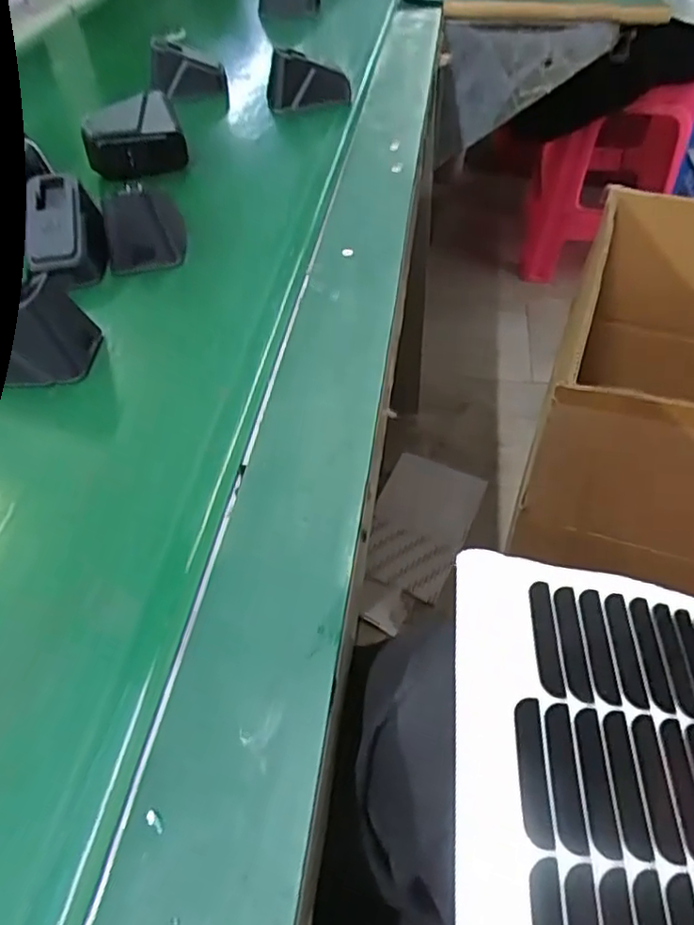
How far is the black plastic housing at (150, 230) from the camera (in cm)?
36.6
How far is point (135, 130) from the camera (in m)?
0.440
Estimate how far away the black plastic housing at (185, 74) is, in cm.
57.8
